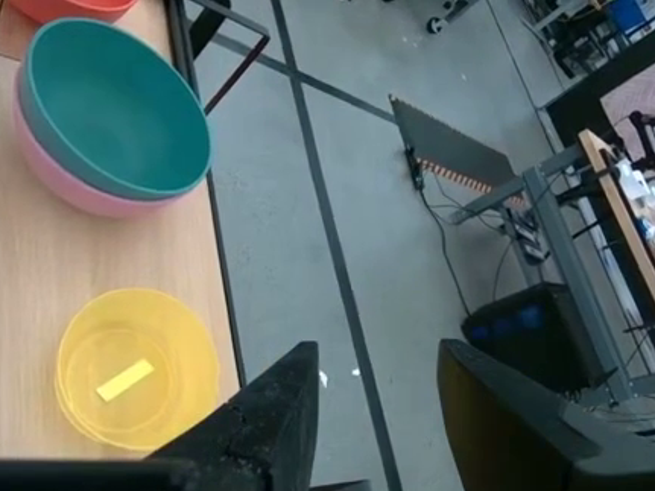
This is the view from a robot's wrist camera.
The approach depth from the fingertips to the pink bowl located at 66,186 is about 26.1 cm.
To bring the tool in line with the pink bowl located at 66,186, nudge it left.
